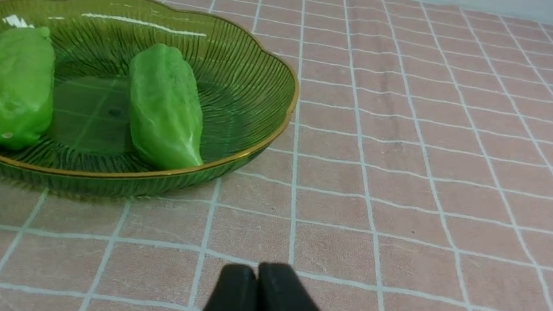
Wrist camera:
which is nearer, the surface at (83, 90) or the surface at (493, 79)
surface at (83, 90)
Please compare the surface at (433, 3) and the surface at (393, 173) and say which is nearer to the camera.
surface at (393, 173)
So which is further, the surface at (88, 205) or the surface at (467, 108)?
surface at (467, 108)
